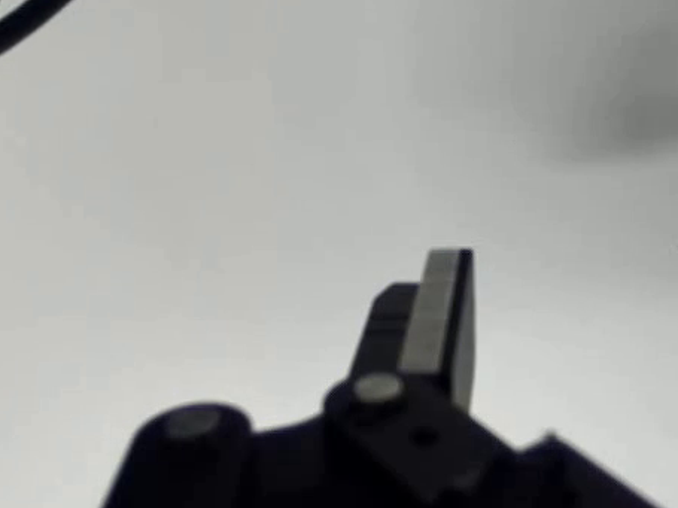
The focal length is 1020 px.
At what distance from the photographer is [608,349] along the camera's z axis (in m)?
0.201

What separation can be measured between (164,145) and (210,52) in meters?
0.029

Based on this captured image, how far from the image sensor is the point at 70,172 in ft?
0.971

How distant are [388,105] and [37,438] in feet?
0.530

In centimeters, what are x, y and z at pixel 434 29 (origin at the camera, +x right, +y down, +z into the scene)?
(2.0, -4.8, 21.4)

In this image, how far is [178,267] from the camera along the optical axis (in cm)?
27.6

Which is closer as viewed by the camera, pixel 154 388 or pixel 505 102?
pixel 505 102

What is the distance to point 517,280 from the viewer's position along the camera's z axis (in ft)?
0.695

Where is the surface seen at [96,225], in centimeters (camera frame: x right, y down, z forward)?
(-6.3, -0.8, 29.3)

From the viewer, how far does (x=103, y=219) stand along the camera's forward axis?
290mm

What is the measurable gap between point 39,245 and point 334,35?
0.399 feet

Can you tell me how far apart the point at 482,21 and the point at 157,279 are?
0.119 metres

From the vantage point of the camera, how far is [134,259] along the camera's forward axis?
0.937 ft

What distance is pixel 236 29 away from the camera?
24.9 cm

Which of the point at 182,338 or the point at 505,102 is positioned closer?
the point at 505,102

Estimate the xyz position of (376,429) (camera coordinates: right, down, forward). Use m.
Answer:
(0.004, 0.019, 0.113)

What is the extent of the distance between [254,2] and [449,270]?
0.116 meters

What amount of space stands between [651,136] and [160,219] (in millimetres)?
138

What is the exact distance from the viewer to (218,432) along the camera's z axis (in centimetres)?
11.3

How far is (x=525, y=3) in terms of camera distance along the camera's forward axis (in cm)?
19.9
